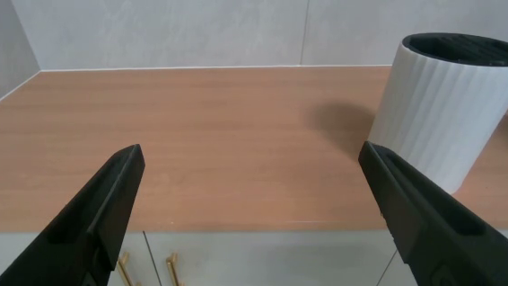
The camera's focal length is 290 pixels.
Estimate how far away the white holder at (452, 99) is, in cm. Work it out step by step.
Physical size ~ 14.5 cm
Edges: (393, 63), (495, 126)
Size in the image = sqrt((495 - 393)**2 + (126 - 63)**2) = 120 px
Distance from the camera = focal length * physical size / size in the image = 290 * 14.5 / 120 = 35.0 cm
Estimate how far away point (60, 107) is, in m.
0.669
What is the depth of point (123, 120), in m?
0.612
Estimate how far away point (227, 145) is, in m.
0.530
